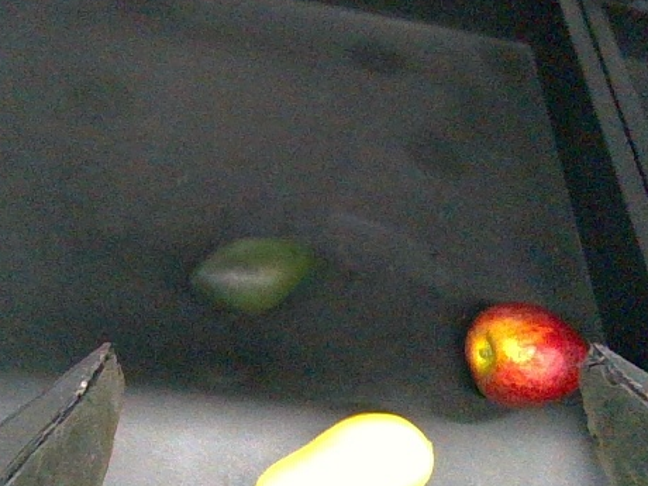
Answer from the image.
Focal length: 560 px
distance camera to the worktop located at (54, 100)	0.50 m
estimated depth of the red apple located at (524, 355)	0.39 m
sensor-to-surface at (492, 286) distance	0.49 m
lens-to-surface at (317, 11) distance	0.64 m
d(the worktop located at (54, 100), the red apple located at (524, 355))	0.45 m
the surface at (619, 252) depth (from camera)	0.49 m
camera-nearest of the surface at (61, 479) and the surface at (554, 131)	the surface at (61, 479)
